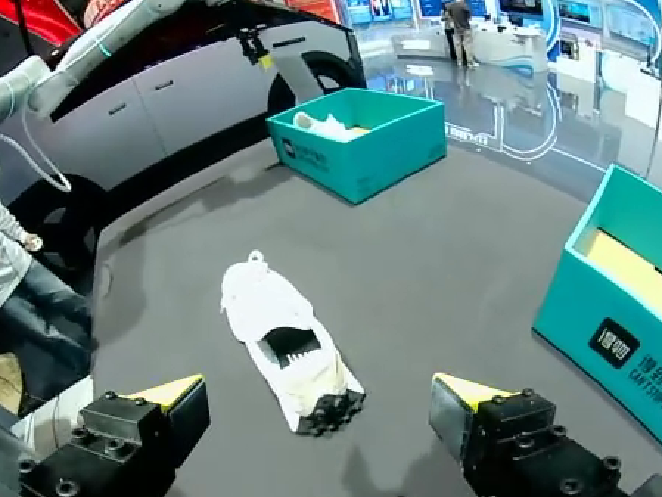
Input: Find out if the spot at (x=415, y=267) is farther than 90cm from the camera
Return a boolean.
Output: false
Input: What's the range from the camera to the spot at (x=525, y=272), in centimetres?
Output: 41.3cm
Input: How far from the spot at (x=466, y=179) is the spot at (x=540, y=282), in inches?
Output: 12.3in
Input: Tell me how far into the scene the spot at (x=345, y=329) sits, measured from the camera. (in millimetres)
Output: 413mm
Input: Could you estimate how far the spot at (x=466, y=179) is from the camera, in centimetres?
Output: 63.0cm
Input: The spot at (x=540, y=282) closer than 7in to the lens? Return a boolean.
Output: false
